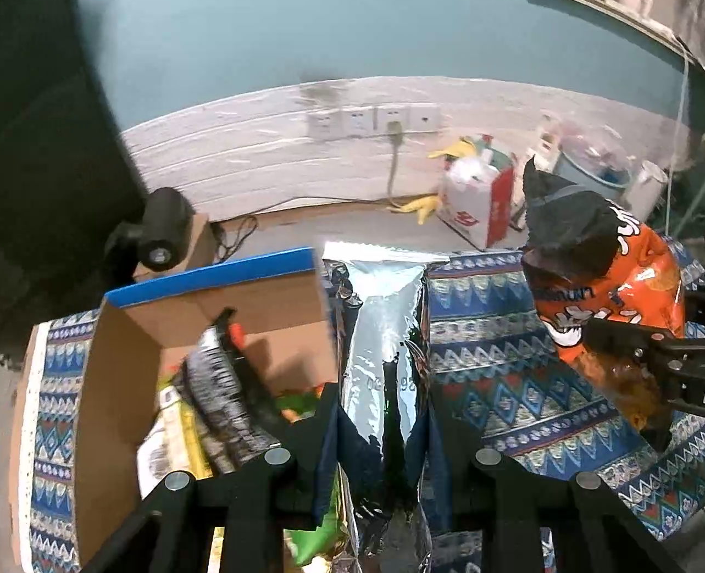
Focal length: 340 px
What's the range from the camera to point <503, 218> in cm?
82.7cm

how about point <336, 454>, is it farther than 21cm from the camera
no

whats closer to the camera point <326, 354> or point <287, 254>
point <287, 254>

I'd like to know the distance between point <503, 218> and point <287, 254>. (Unit: cm)
73.7cm

how far behind point <461, 402>, depth-wise, is point <119, 121> in cm?
35.7cm

What's the z-distance of point <199, 235> from the camera in cm?
86.4cm

What's the as-the-crow-flies distance from point <336, 454> to point <119, 121> in cm?
96.3cm

